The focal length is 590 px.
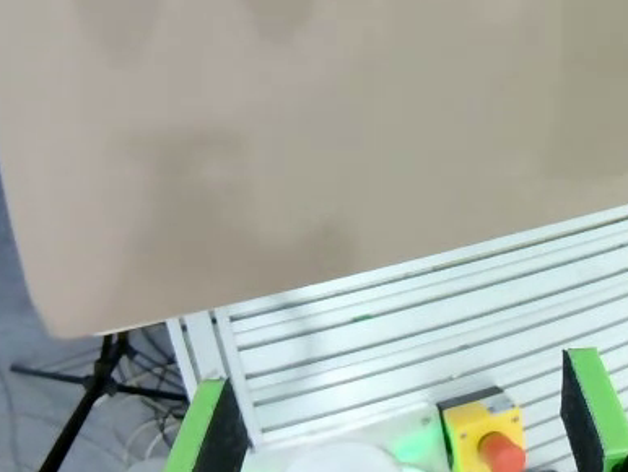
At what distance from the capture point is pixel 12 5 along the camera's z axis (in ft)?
1.205

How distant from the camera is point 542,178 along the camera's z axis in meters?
0.434

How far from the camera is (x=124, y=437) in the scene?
136.2 centimetres

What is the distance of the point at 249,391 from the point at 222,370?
0.035m

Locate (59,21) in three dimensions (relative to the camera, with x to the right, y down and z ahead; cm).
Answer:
(-18.4, -14.7, 37.4)

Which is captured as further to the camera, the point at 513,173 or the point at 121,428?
the point at 121,428

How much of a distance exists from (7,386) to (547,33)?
139.6 cm

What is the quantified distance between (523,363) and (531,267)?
0.356ft

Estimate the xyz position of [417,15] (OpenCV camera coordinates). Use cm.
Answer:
(7.2, -16.0, 40.4)

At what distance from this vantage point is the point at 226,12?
388 mm

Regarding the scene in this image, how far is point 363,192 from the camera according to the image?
418 mm

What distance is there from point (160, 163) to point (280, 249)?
104mm

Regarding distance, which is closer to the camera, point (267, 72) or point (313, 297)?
point (267, 72)

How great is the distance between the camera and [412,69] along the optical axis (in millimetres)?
410

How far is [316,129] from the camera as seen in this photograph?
408 millimetres

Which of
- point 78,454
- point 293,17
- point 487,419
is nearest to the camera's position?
point 293,17

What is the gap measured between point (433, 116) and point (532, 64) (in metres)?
0.093

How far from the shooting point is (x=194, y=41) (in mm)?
388

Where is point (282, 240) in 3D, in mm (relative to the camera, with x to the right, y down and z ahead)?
(-23, 3, 417)

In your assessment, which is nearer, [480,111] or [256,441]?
[480,111]

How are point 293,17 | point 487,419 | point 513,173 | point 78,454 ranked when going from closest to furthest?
point 293,17, point 513,173, point 487,419, point 78,454

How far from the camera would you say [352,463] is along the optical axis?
0.553 metres

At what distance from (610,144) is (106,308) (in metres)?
0.414
